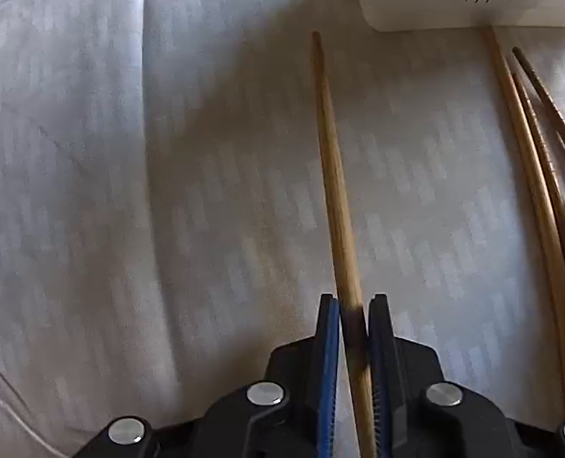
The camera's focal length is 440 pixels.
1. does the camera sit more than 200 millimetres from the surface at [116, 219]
No
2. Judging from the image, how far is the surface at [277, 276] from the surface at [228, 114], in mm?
59 millimetres
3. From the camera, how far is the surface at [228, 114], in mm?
153 millimetres
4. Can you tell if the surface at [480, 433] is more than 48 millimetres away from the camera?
Yes
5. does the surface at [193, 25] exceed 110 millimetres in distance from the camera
Yes
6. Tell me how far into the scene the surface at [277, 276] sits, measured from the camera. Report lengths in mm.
144 millimetres
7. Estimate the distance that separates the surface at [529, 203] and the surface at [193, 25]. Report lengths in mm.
147 millimetres
